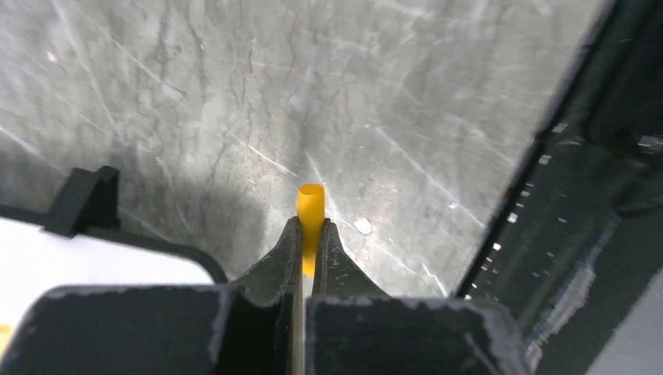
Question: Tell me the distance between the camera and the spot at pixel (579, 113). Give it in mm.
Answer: 184

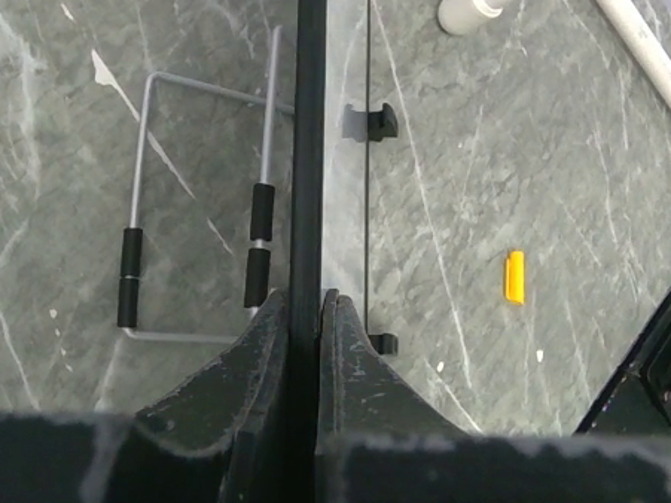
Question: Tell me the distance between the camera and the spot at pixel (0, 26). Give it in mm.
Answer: 334

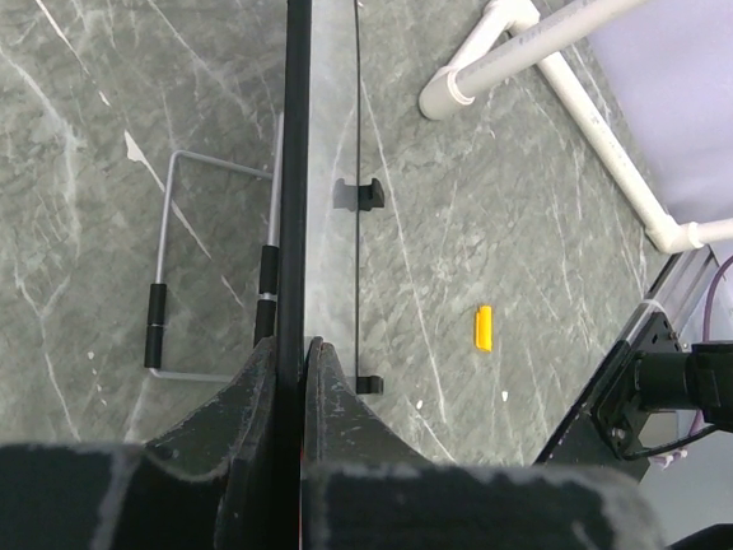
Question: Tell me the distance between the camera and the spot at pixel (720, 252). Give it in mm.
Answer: 831

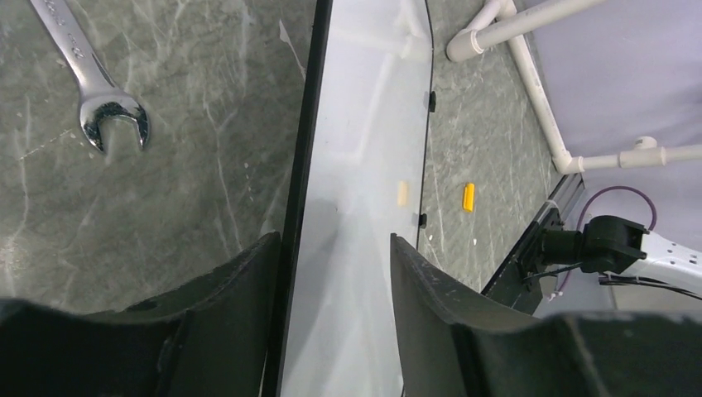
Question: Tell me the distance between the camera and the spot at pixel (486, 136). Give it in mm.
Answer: 579

